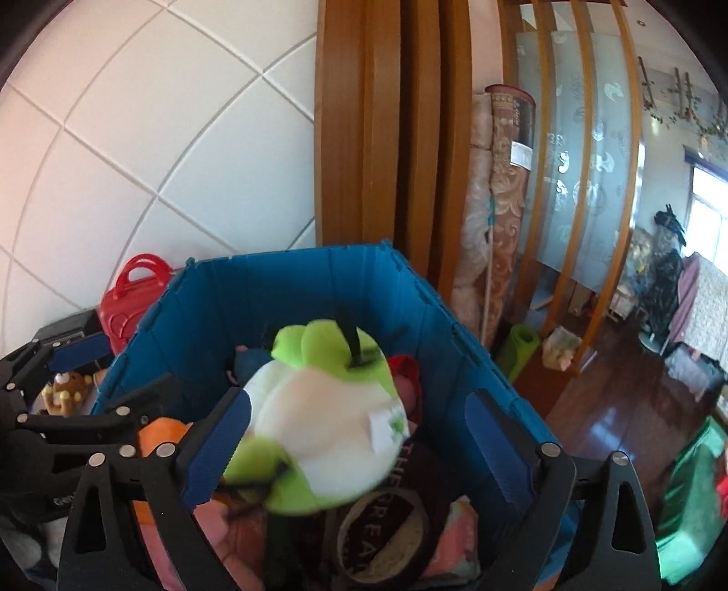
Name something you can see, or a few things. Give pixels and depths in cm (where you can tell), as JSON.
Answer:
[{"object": "green-and-white frog plush", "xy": [319, 423]}, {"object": "open blue crate", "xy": [290, 290], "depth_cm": 55.7}]

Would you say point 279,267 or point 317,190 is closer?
point 279,267

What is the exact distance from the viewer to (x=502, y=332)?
48.24 inches

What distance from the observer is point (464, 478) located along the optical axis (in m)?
0.249

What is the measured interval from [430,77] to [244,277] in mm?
726

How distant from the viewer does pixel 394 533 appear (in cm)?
20.0

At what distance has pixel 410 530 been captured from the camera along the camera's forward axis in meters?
0.194

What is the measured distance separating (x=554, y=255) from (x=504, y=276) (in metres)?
0.297

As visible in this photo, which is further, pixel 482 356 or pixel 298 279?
pixel 298 279

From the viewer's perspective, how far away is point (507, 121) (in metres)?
0.747

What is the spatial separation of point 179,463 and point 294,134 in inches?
31.47

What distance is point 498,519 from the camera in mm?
180

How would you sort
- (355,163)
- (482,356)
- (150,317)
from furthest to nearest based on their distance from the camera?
(355,163) → (150,317) → (482,356)

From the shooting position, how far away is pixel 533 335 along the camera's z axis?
1065 millimetres

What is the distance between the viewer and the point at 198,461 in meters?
0.066

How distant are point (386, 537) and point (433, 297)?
284 millimetres

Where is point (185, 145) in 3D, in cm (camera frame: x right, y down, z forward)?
(-43.9, -42.2, 52.7)

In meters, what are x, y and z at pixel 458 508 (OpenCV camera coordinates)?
(0.096, 0.188, 0.206)
